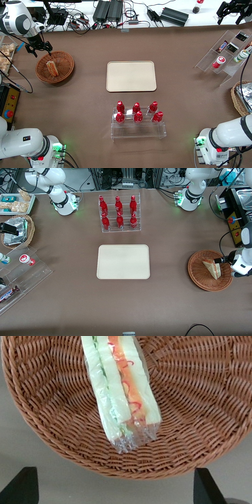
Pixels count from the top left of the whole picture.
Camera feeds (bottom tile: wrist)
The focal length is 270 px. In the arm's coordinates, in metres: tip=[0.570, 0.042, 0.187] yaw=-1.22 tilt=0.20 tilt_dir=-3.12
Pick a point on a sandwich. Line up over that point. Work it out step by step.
Sandwich: at (117, 376)
Spot straight below the gripper: (127, 424)
Gap right in the image ≈ -0.011 m
Gap up in the image ≈ 0.031 m
Image right, in the arm's axes = (cos(yaw), sin(yaw)) = (cos(-1.22), sin(-1.22)) = (0.344, -0.939)
Image up, in the arm's axes = (-sin(yaw), cos(yaw)) = (0.939, 0.344)
Move = gap right × image right + gap up × image up = -0.011 × (0.344, -0.939) + 0.031 × (0.939, 0.344) = (0.025, 0.021) m
New position = tip + move = (0.570, 0.042) + (0.025, 0.021) = (0.595, 0.063) m
Distance to move = √(0.025² + 0.021²) = 0.033 m
Lined up to begin with (within 0.02 m)? 0.033 ≥ 0.02, so no
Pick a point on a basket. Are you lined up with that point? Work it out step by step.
Basket: at (224, 356)
Spot straight below the gripper: (127, 424)
Gap right in the image ≈ 0.106 m
Gap up in the image ≈ 0.028 m
Image right, in the arm's axes = (cos(yaw), sin(yaw)) = (cos(-1.22), sin(-1.22)) = (0.344, -0.939)
Image up, in the arm's axes = (-sin(yaw), cos(yaw)) = (0.939, 0.344)
Move = gap right × image right + gap up × image up = 0.106 × (0.344, -0.939) + 0.028 × (0.939, 0.344) = (0.063, -0.090) m
New position = tip + move = (0.570, 0.042) + (0.063, -0.090) = (0.633, -0.048) m
Distance to move = √(0.063² + (-0.090)²) = 0.110 m
Lined up (within 0.02 m)? 0.110 ≥ 0.02, so no
